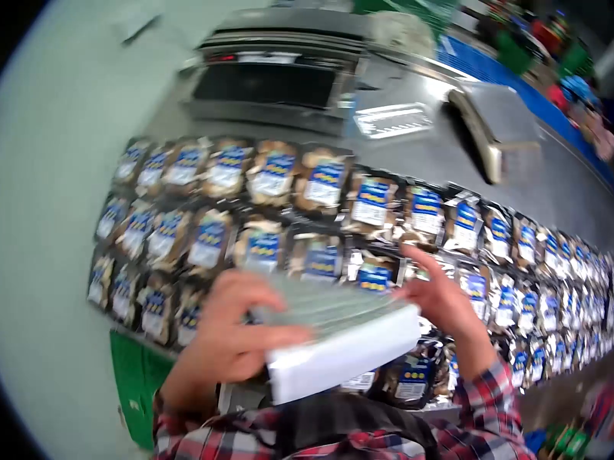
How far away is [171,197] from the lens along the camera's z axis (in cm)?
50.1

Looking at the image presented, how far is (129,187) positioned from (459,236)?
0.855 meters

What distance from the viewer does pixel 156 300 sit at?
17.56 inches

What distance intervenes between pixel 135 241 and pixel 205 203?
0.227 meters

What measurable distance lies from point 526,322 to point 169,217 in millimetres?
958

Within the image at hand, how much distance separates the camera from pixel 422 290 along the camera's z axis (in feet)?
0.898

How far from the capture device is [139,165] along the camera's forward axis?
52.5 cm

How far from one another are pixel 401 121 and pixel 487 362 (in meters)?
0.609

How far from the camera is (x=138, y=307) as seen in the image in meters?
0.439

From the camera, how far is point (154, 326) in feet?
1.398

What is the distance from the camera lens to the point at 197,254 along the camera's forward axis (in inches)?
18.24

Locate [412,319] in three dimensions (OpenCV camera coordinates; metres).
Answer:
(0.113, 0.099, 0.227)

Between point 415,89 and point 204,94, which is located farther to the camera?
point 415,89

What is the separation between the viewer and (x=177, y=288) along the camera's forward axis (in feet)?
1.482

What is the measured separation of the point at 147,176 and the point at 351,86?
1.922ft

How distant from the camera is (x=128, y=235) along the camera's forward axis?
48.7 cm

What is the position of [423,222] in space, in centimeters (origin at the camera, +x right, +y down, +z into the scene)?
(24.7, -1.6, 46.4)

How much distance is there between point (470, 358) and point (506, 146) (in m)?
0.608

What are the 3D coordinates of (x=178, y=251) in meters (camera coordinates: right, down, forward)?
(-0.287, 0.048, 0.470)
